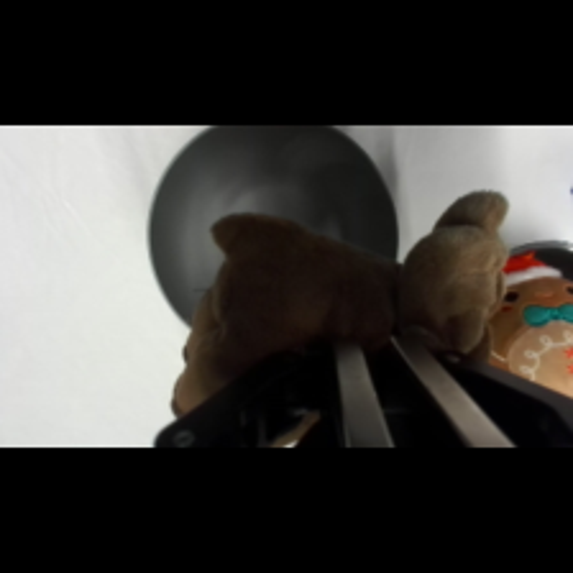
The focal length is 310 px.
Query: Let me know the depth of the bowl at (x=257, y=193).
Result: The photo places the bowl at (x=257, y=193) at a depth of 261 millimetres.
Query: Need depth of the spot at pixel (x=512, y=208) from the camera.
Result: Looking through the camera, the spot at pixel (x=512, y=208) is about 271 millimetres away.
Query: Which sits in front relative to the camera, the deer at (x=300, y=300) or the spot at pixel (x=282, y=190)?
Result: In the comparison between the deer at (x=300, y=300) and the spot at pixel (x=282, y=190), the closer to the camera is the deer at (x=300, y=300).
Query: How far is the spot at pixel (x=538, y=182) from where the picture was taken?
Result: The spot at pixel (x=538, y=182) sits 266 millimetres from the camera.
